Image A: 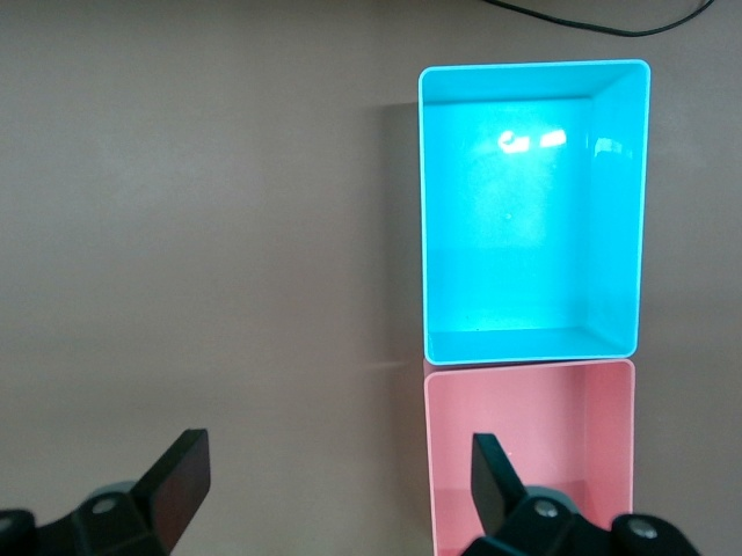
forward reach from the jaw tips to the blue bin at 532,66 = 13 inches
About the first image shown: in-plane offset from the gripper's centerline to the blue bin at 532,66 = 7 inches right, then 10 inches up
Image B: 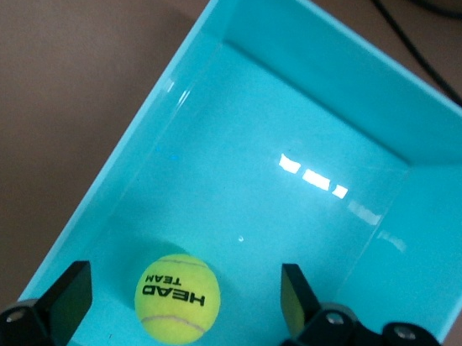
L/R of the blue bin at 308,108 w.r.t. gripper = right
